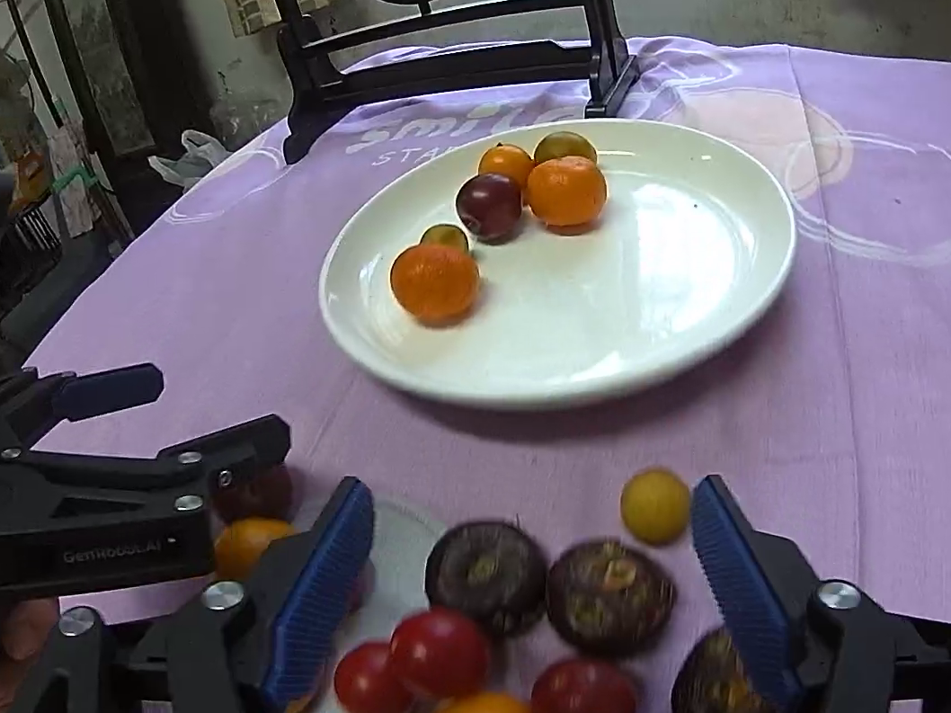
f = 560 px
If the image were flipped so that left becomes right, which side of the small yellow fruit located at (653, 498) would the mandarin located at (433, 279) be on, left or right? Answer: Right
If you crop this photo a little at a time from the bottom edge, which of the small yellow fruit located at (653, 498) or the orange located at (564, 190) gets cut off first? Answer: The small yellow fruit
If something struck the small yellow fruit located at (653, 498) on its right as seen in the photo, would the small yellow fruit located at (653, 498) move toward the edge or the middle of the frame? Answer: The middle
